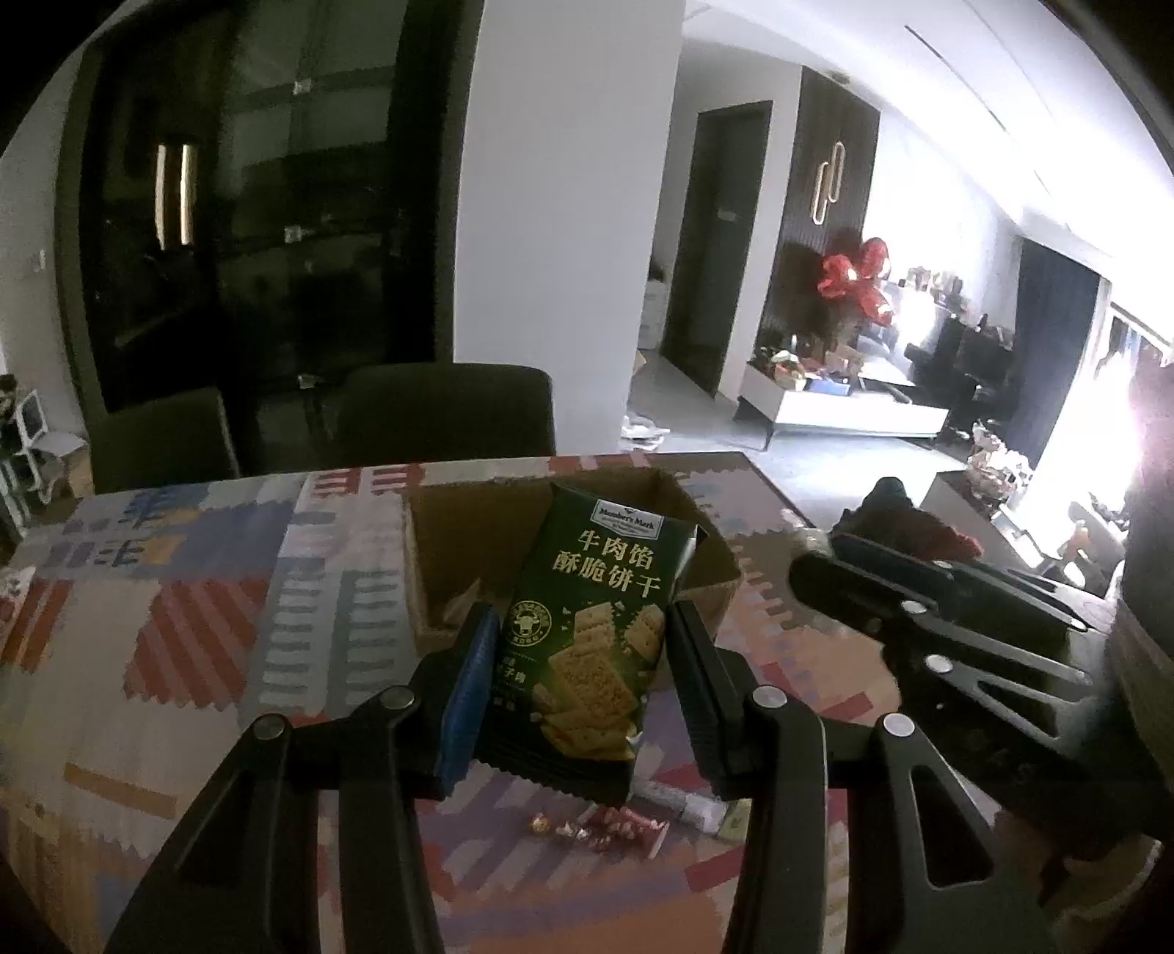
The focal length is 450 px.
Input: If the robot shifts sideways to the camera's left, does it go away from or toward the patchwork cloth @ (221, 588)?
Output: toward
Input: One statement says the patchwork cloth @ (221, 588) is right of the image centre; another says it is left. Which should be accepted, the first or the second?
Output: the second
